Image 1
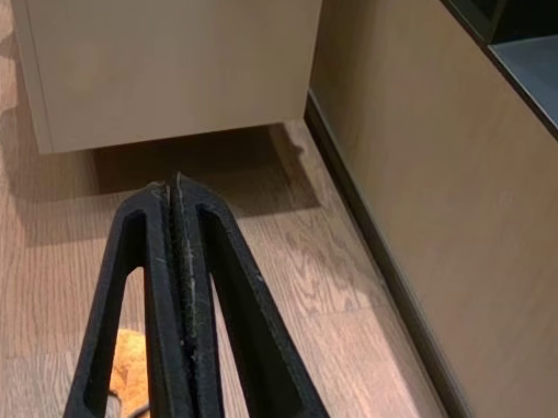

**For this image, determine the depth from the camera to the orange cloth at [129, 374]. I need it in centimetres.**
around 79 centimeters

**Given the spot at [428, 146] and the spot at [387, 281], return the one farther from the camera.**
the spot at [387, 281]

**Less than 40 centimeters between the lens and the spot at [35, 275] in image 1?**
no

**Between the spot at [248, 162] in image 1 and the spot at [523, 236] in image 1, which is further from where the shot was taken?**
the spot at [248, 162] in image 1

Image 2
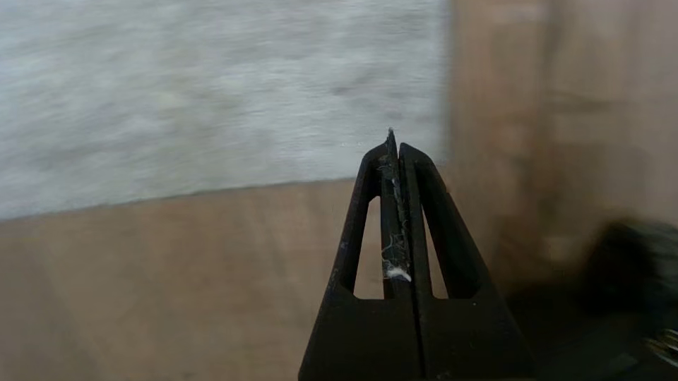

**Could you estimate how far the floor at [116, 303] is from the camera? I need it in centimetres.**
around 59 centimeters

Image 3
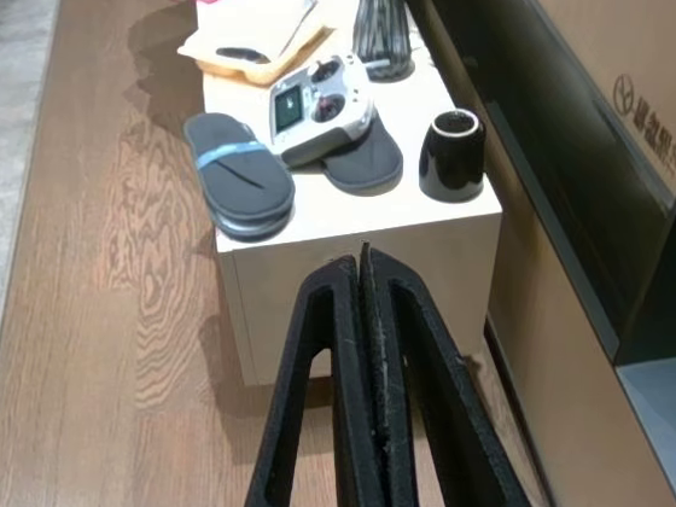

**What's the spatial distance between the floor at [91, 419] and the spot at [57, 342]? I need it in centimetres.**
around 20 centimeters

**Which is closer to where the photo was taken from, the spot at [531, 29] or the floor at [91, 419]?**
the spot at [531, 29]

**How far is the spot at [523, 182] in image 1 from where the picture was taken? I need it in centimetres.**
around 69 centimeters

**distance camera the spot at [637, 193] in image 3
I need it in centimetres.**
around 85 centimeters

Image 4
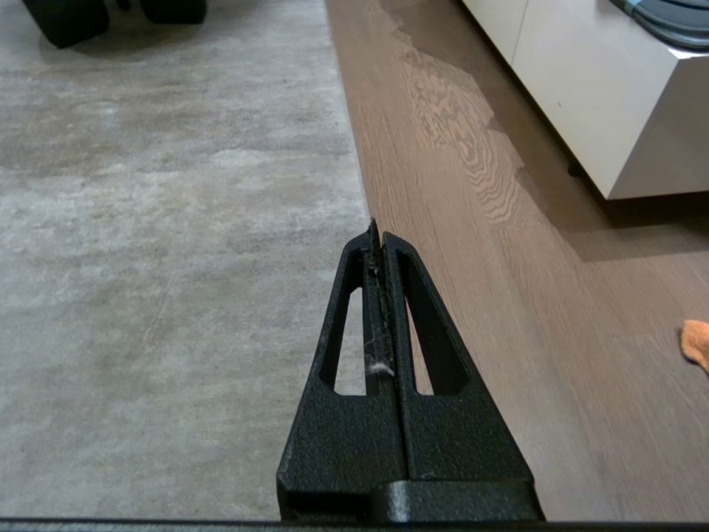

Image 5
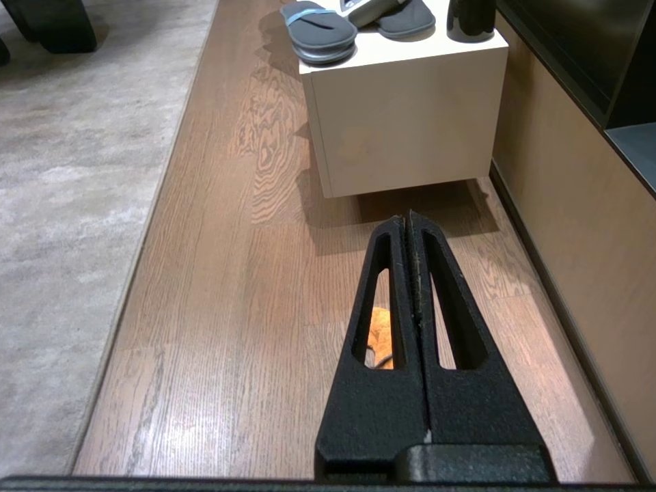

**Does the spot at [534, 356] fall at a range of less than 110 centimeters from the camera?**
yes

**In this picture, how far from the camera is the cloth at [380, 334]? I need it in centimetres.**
around 81 centimeters

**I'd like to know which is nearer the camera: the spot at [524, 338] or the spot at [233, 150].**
the spot at [524, 338]

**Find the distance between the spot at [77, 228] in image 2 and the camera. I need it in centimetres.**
around 54 centimeters

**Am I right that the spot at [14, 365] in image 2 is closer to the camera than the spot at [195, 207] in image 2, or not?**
no

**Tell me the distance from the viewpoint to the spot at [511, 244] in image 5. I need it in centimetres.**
around 96 centimeters

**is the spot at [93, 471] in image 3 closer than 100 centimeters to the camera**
no

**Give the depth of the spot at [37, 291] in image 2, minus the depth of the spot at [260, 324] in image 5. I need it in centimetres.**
-32 centimeters

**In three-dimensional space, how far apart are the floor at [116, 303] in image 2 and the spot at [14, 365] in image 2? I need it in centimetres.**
around 22 centimeters

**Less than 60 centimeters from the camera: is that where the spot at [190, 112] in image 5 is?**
no

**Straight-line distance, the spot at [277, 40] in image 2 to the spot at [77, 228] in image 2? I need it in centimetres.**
around 33 centimeters

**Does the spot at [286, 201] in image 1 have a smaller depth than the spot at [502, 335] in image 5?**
no

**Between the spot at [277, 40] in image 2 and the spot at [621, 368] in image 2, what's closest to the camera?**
the spot at [621, 368] in image 2

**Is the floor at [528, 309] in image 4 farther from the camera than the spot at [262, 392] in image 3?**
no

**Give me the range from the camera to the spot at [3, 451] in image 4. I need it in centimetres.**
around 74 centimeters

